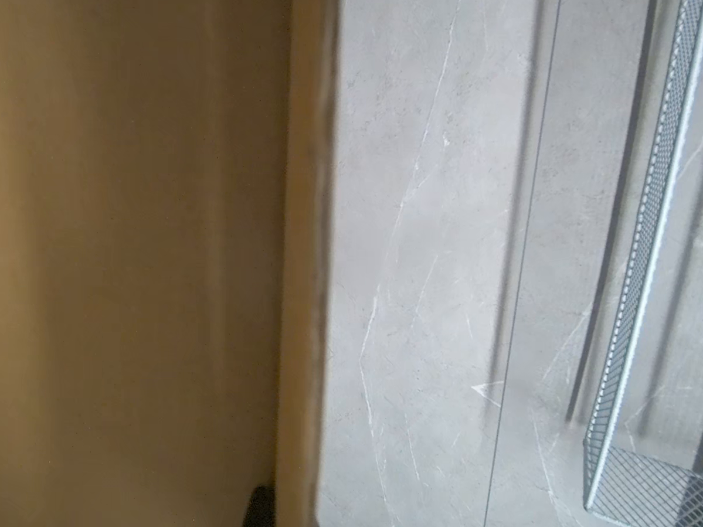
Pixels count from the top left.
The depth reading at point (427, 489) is 52.6 centimeters.
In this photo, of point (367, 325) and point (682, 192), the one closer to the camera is point (682, 192).
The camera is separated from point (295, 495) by 7.0 centimeters.
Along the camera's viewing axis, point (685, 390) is 41.0 centimeters out.
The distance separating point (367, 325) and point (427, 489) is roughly 21.8 centimeters.
